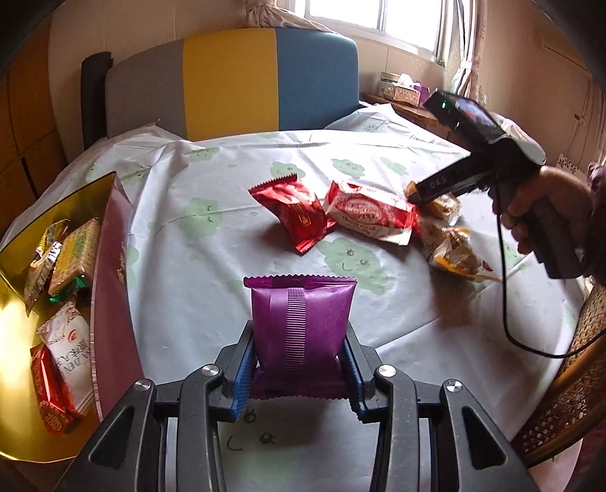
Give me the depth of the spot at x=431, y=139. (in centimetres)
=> 55.2 cm
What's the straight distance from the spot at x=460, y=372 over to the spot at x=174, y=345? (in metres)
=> 0.190 m
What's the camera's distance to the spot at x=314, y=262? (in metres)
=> 0.180 m
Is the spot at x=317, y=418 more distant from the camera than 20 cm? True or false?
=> False
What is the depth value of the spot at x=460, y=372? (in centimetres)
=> 11.8 cm
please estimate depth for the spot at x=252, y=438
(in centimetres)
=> 9.3 cm
